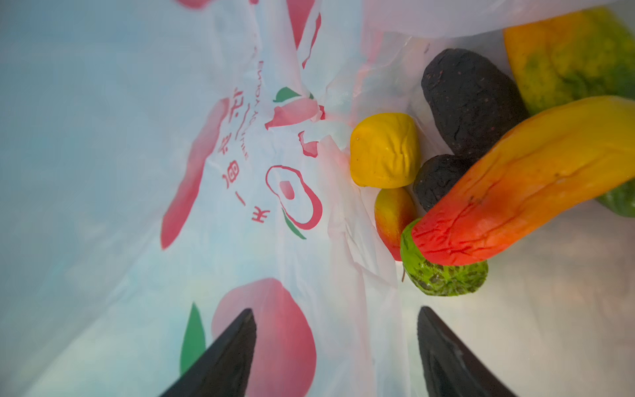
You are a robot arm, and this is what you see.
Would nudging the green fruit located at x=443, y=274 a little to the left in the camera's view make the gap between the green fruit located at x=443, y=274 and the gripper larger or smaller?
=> smaller
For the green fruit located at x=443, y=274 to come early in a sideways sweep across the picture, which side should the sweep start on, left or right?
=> right
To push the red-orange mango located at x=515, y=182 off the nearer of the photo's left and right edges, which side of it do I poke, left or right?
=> left
